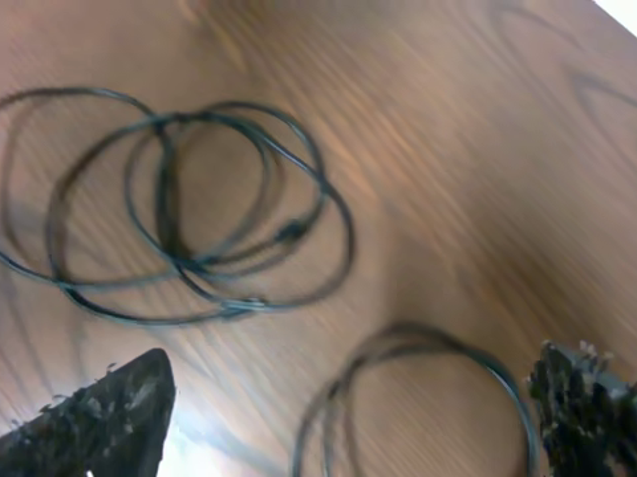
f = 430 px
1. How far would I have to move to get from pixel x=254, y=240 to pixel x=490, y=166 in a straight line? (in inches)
8.5
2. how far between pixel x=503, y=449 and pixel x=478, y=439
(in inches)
0.8
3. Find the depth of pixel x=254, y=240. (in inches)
13.2
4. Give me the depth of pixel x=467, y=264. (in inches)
13.5
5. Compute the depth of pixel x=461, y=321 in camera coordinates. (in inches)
13.0
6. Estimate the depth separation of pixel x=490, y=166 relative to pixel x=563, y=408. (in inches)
11.3
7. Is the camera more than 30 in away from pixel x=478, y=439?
nope
